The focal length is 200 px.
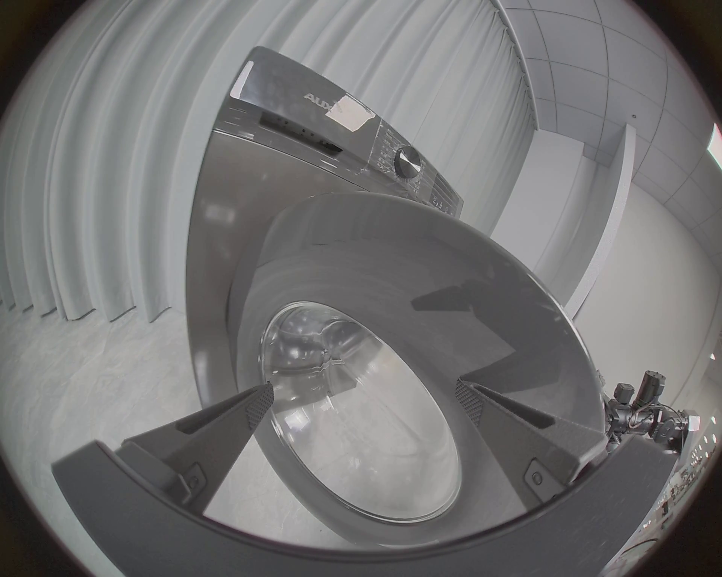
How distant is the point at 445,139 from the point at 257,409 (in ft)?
4.671

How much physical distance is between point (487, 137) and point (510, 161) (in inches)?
29.52

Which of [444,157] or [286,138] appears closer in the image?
[286,138]

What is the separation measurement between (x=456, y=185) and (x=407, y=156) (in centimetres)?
127.6

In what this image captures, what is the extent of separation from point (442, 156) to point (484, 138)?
0.597 m

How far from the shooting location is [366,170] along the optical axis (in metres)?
0.283

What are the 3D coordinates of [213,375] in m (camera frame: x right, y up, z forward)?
(-0.309, -0.184, 0.331)

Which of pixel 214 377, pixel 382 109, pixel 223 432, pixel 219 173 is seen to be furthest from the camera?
pixel 382 109

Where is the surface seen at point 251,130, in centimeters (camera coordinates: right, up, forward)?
(-12.9, 18.7, 17.1)

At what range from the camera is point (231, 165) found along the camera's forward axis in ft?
0.603

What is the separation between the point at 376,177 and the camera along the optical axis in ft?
0.985

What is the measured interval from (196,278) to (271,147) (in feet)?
0.675

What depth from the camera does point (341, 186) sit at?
11.06 inches

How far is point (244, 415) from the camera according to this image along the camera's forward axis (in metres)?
0.067

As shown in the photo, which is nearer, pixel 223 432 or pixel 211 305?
pixel 223 432

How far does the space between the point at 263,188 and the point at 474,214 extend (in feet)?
6.474

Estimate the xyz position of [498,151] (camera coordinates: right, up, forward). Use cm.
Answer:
(126.2, 125.8, 132.0)

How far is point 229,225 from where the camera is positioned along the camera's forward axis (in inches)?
8.82

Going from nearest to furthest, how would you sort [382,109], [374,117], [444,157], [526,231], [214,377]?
[374,117]
[214,377]
[382,109]
[444,157]
[526,231]

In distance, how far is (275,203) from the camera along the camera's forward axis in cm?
24.3

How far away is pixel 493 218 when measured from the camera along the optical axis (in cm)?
198.8

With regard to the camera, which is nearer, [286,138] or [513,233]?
[286,138]

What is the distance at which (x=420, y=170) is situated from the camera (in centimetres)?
34.5
